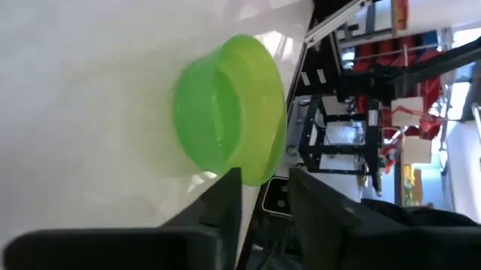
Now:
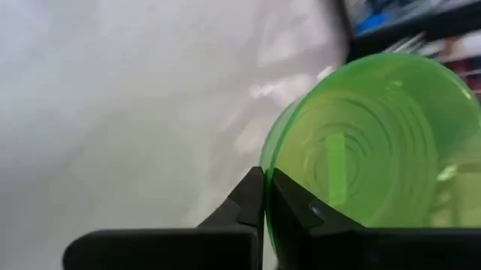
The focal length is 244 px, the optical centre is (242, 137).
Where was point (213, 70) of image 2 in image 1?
out of view
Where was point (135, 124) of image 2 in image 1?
[174, 12]
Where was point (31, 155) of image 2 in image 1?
[124, 10]
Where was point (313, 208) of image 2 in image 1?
on the gripper
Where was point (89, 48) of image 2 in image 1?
out of view
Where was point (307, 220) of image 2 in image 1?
on the gripper
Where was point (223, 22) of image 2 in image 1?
out of view
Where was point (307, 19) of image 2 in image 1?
out of view
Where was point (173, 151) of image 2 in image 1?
[196, 41]
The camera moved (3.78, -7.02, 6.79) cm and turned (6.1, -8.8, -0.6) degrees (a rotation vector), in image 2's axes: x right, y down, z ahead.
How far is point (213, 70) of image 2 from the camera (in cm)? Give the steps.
Match in image 1: out of view, so can't triangulate
Depth ≈ 18.6 cm
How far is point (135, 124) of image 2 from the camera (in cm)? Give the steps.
Match in image 1: (174, 12)
Lens distortion: small
Corrected for the turn = (174, 12) rotated by (-6.1, 8.8, 0.6) degrees = (216, 46)
Parallax in x = 216 - 135 = 81 px
Pixels from centre = 216 - 242 = -26 px
Depth = (focal length × move right - pixels from centre × move ahead) / parallax = (244 × 3.78 - (-26) × 6.79) / 81 = (922.32 - (-176.54)) / 81 = 1098.86 / 81 = 13.6 cm
